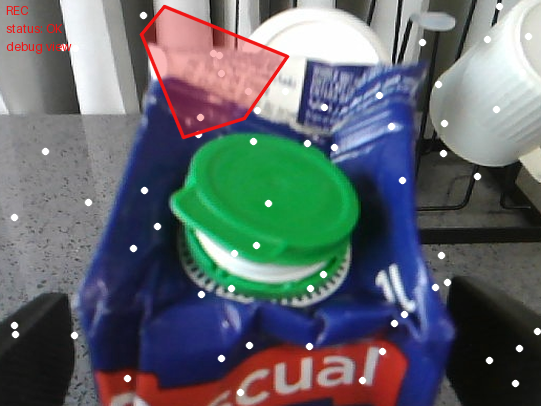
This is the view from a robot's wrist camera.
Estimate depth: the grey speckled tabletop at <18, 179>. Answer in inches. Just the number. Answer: 16.6
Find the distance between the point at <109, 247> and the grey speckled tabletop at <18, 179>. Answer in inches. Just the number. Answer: 15.0
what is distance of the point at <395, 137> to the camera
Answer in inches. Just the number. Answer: 3.9
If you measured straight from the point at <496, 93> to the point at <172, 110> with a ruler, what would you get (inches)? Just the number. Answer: 9.6
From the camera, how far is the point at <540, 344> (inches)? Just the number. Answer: 3.3
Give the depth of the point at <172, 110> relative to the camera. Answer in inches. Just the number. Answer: 4.0
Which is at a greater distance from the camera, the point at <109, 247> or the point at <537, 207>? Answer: point at <537, 207>
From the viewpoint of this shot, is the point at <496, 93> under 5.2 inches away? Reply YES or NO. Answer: NO
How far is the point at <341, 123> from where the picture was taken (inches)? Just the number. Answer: 4.4
